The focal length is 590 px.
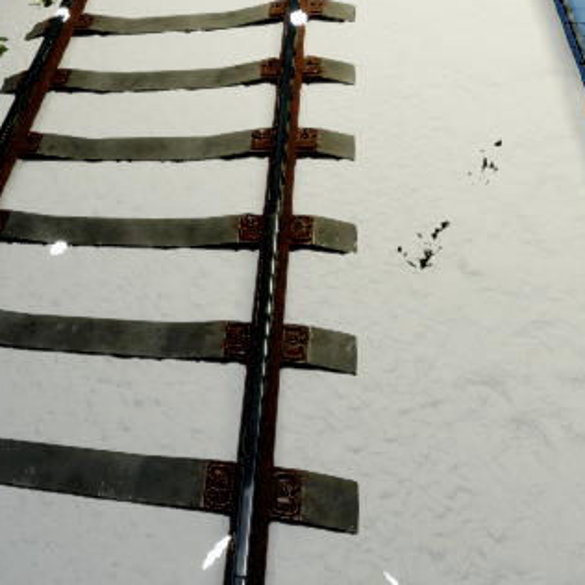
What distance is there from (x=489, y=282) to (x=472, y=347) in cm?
44

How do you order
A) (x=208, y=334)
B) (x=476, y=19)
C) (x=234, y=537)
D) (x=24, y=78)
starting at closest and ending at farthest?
1. (x=234, y=537)
2. (x=208, y=334)
3. (x=24, y=78)
4. (x=476, y=19)

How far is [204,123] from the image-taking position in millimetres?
4310

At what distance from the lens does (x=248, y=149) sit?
4035 millimetres

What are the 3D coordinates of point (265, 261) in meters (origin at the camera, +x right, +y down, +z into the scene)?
(-0.17, -0.18, 3.36)

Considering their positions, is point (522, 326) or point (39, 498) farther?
point (522, 326)

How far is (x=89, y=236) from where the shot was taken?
3.79 m

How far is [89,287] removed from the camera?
11.9ft

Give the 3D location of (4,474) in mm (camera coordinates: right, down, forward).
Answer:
(-1515, 951, 3040)

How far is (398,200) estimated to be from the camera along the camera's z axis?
3.95 meters

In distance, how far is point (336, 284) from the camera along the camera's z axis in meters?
3.58

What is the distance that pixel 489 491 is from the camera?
10.2 feet

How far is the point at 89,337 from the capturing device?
11.2ft

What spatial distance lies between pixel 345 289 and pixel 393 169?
1.02 m

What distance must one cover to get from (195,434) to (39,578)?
3.22 ft

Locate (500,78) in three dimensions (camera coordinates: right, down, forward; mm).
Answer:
(1498, -1593, 4510)

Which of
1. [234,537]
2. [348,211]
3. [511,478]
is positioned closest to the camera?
[234,537]

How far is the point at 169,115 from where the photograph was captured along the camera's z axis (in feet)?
14.4

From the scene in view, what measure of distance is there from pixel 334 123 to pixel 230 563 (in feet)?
9.41

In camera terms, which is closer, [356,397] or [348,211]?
[356,397]

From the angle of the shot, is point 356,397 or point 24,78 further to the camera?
point 24,78

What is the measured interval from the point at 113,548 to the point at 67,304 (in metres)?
1.44

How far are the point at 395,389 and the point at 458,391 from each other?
1.06 feet
